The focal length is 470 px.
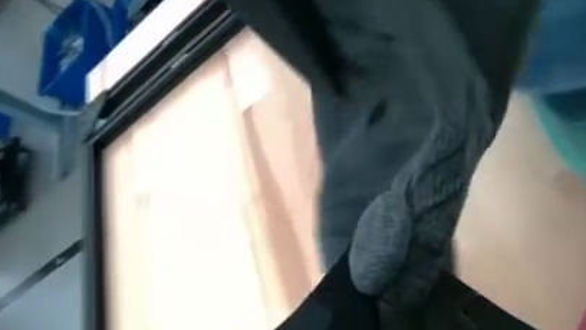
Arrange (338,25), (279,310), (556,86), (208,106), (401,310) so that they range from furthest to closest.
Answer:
(208,106)
(279,310)
(556,86)
(338,25)
(401,310)

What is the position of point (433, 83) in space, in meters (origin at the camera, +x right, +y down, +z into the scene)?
(0.033, -0.019, 0.107)

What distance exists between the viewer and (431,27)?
0.107 meters

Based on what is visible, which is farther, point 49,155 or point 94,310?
point 49,155

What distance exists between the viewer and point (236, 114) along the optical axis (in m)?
0.537

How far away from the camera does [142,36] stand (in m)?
0.736

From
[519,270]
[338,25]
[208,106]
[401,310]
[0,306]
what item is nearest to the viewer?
[401,310]

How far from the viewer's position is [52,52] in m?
2.970

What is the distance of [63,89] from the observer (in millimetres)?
2868

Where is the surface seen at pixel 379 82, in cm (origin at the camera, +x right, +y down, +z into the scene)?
(2.2, -2.1, 11.8)

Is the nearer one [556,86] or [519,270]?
[556,86]

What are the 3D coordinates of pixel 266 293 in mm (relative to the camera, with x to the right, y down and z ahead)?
(-23, 116, 419)

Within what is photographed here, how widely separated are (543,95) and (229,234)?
321 millimetres

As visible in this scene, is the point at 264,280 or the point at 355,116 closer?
the point at 355,116

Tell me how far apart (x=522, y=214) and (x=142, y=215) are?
43.3 centimetres

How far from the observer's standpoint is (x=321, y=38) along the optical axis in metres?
0.124

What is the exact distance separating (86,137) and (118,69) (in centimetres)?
11.6

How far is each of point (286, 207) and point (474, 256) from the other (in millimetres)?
184

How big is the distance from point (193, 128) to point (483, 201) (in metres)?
0.367

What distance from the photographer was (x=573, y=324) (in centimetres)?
26.5

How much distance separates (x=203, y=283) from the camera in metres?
0.473

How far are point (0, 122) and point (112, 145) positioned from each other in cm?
315.0

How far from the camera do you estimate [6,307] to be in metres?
2.706
